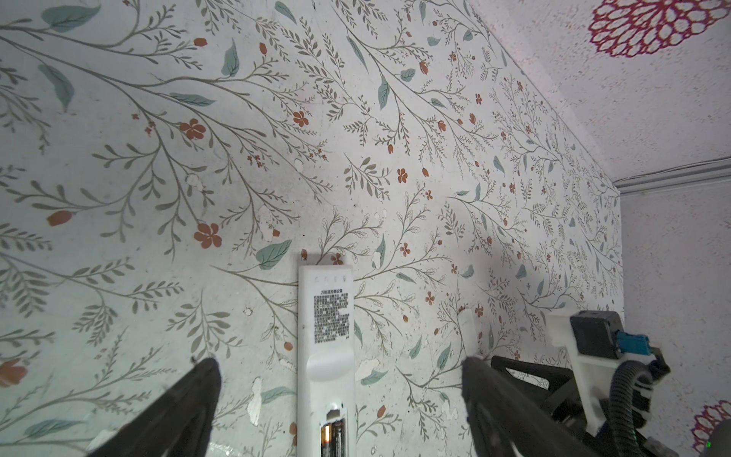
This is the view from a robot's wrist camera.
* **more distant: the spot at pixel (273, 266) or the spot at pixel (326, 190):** the spot at pixel (326, 190)
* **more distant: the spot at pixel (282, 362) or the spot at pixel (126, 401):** the spot at pixel (282, 362)
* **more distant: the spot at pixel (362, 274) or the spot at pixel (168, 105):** the spot at pixel (362, 274)
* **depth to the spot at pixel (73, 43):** 16.4 centimetres
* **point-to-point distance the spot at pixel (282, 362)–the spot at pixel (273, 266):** 7.3 centimetres
